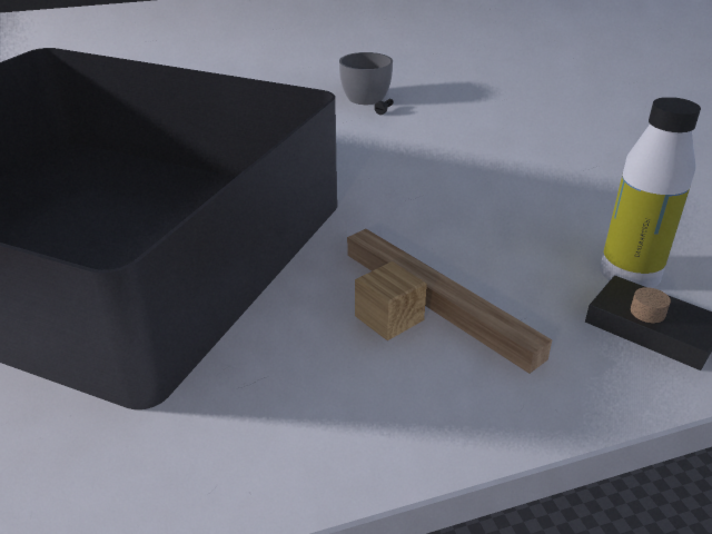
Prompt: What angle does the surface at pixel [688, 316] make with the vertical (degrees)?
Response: 90

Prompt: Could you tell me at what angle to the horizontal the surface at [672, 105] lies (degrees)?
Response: 0

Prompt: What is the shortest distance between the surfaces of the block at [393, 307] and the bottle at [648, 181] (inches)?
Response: 6.1

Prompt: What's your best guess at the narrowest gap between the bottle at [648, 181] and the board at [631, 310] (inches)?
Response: 0.5

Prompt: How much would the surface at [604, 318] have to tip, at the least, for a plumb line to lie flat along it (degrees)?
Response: 1

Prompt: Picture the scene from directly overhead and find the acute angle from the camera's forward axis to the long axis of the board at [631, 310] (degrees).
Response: 51

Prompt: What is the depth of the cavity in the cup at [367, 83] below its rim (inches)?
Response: 1.7

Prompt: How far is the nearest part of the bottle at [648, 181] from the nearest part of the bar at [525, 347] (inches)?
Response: 4.3

